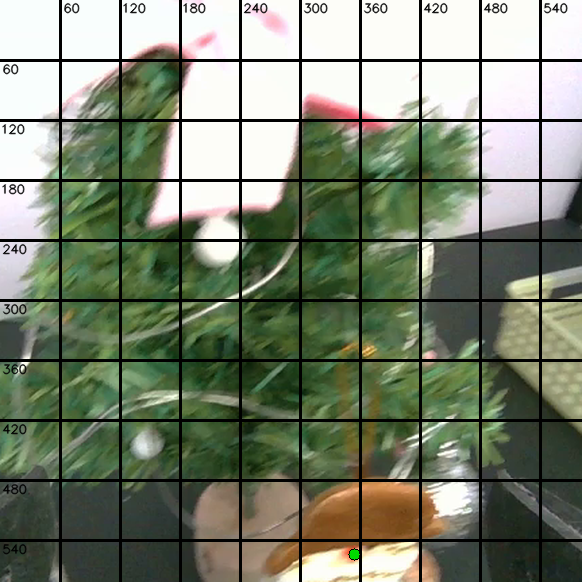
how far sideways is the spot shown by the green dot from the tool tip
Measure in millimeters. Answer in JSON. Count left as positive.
{"left_mm": -28}
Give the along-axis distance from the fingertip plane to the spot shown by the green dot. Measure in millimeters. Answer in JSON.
{"answer_mm": 59}
